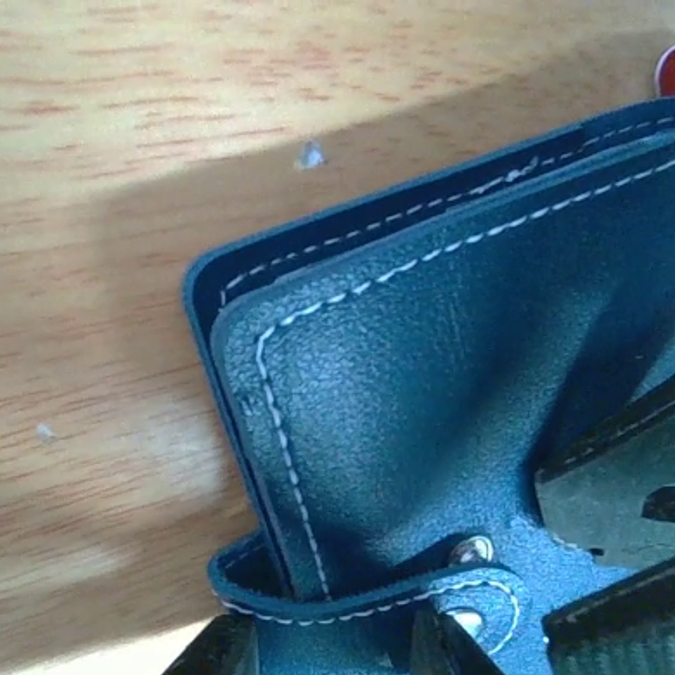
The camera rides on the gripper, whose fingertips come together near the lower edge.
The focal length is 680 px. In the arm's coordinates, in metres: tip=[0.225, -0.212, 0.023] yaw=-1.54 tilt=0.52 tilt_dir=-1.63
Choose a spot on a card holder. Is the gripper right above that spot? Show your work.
Card holder: at (411, 341)
Going straight down, the gripper lands at: (334, 650)
Gap right in the image ≈ 0.009 m
Gap up in the image ≈ 0.045 m
Image right, in the arm's axes = (cos(yaw), sin(yaw)) = (cos(-1.54), sin(-1.54)) = (0.031, -1.000)
Image up, in the arm's axes = (-sin(yaw), cos(yaw)) = (1.000, 0.031)
Move = gap right × image right + gap up × image up = 0.009 × (0.031, -1.000) + 0.045 × (1.000, 0.031) = (0.045, -0.008) m
New position = tip + move = (0.225, -0.212) + (0.045, -0.008) = (0.270, -0.220) m
Distance to move = √(0.045² + (-0.008)²) = 0.046 m
Lined up (within 0.02 m)? 0.046 ≥ 0.02, so no
